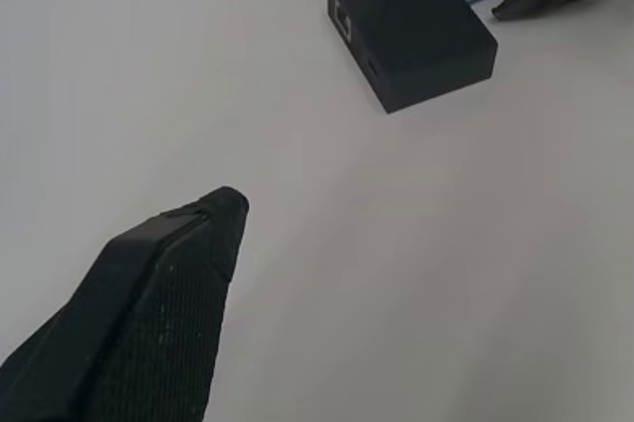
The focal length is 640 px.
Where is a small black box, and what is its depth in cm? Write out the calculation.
Location: (411, 31)
Endpoints: (352, 49), (469, 8)
Size in the image = √((469 - 352)² + (49 - 8)²) = 124 px
Physical size ≈ 4.7 cm
Depth = focal length · physical size / size in the image = 640 · 4.7 / 124 = 24.3 cm
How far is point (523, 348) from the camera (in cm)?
17.9
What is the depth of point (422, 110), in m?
0.23
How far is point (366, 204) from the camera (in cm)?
20.9
